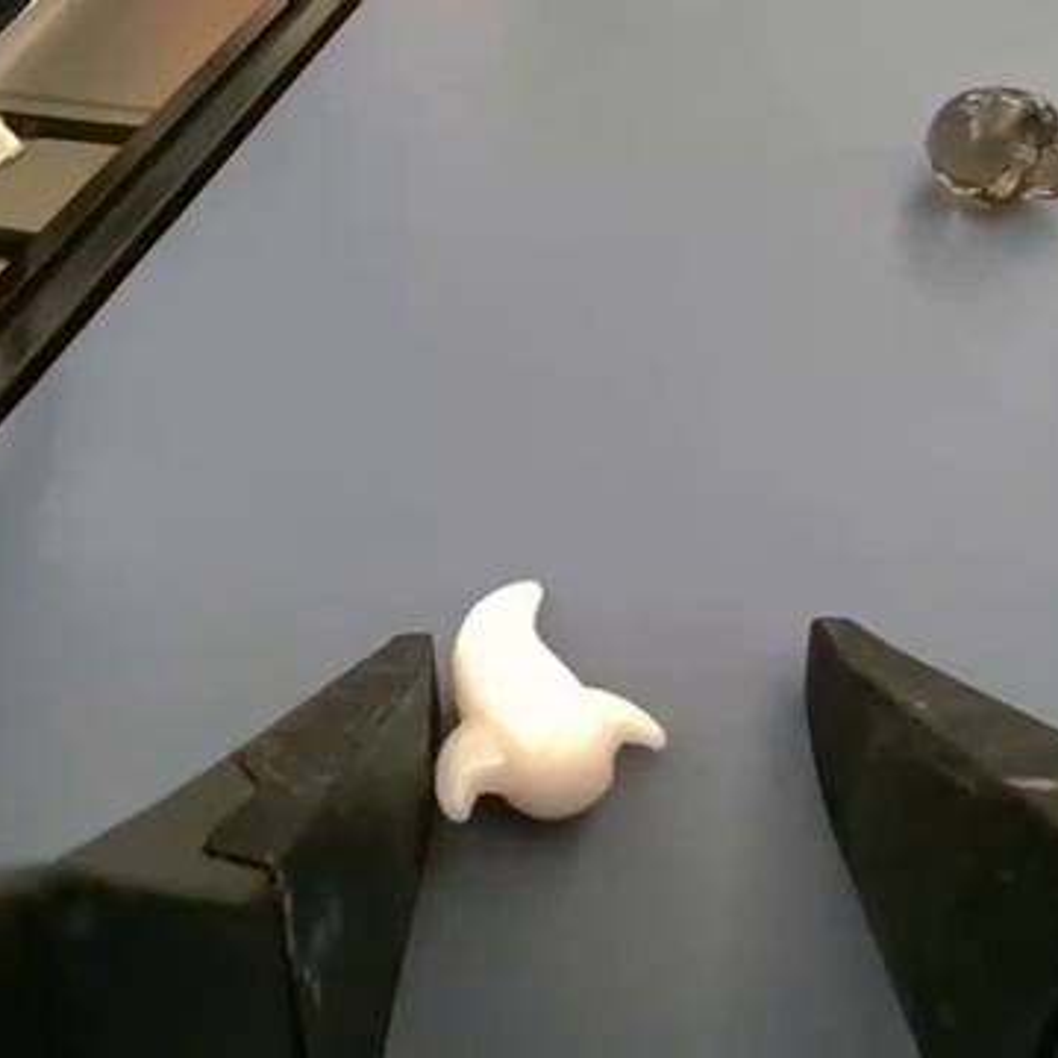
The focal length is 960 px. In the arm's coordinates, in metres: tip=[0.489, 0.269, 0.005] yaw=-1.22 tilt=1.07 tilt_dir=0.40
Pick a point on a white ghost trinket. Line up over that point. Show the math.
White ghost trinket: pixel (539, 706)
Going straight down, the gripper lands at: (614, 690)
Error right in the image: about -0.008 m
Error up in the image: about -0.005 m
Image right, in the arm's axes = (cos(yaw), sin(yaw)) = (cos(-1.22), sin(-1.22)) = (0.344, -0.939)
Image up, in the arm's axes = (-sin(yaw), cos(yaw)) = (0.939, 0.344)
Move = error right * image right + error up * image up = -0.008 * (0.344, -0.939) + (-0.005) * (0.939, 0.344) = (-0.007, 0.006) m
Goal = tip + move = (0.489, 0.269) + (-0.007, 0.006) = (0.482, 0.275) m
Length of the move = sqrt((-0.007)^2 + 0.006^2) = 0.009 m
Lined up to begin with (within 0.02 m)? 0.009 < 0.02, so yes
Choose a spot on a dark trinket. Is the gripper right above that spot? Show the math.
Dark trinket: pixel (1003, 142)
Going straight down, the gripper lands at: (614, 690)
Error right in the image: about 0.070 m
Error up in the image: about 0.093 m
Image right, in the arm's axes = (cos(yaw), sin(yaw)) = (cos(-1.22), sin(-1.22)) = (0.344, -0.939)
Image up, in the arm's axes = (-sin(yaw), cos(yaw)) = (0.939, 0.344)
Move = error right * image right + error up * image up = 0.070 * (0.344, -0.939) + 0.093 * (0.939, 0.344) = (0.111, -0.034) m
Goal = tip + move = (0.489, 0.269) + (0.111, -0.034) = (0.600, 0.235) m
Length of the move = sqrt(0.111^2 + (-0.034)^2) = 0.116 m
Lined up (within 0.02 m)? 0.116 >= 0.02, so no
